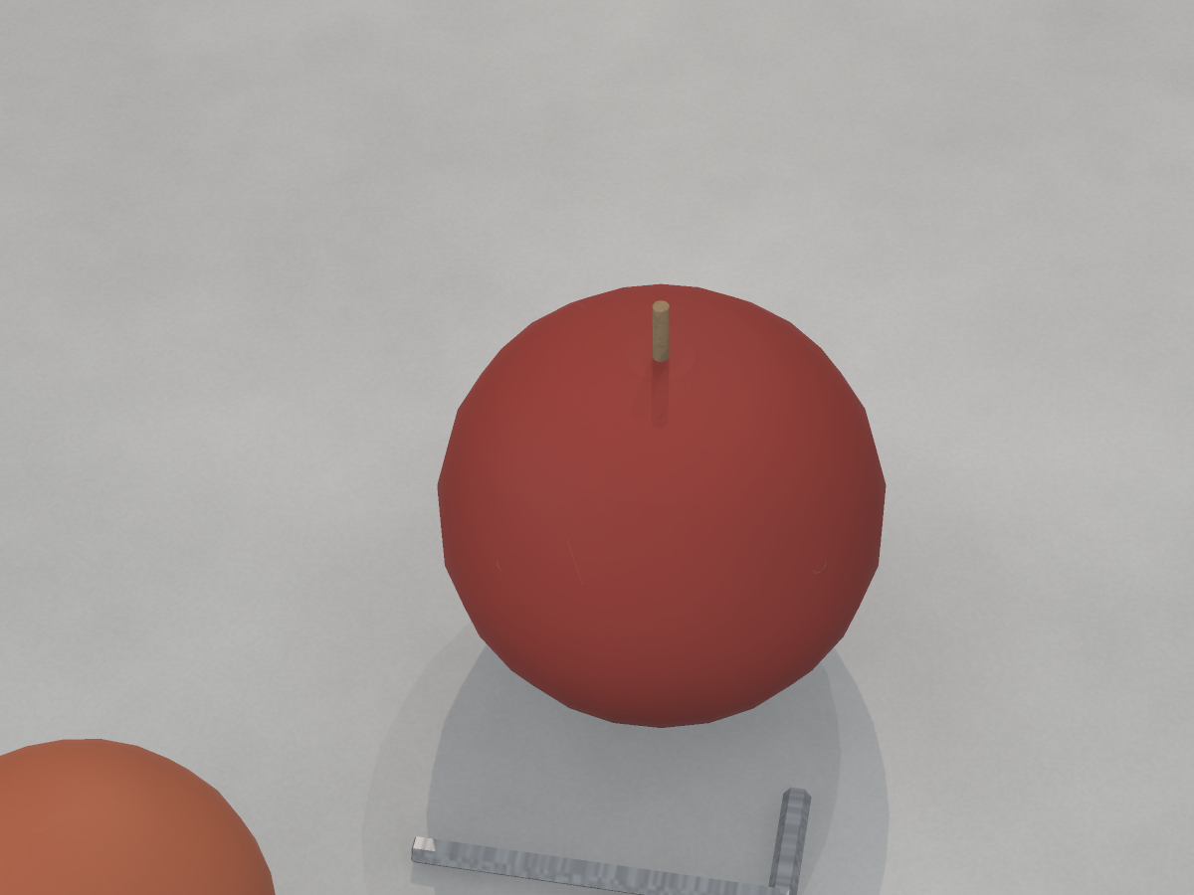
### depth from camera for point (764,300)
47.2 cm.

### Give me the range from the camera to point (766,317).
38.1 cm.

### How far into the scene is point (208,842), counting from the camera?
32.9 cm.

### the depth at point (24,495)?
44.0 cm.

### Of point (1158,190) and point (161,854), which is a longer way from the camera?
Point (1158,190).

### What's the depth to point (122,52)?
53.1 cm.

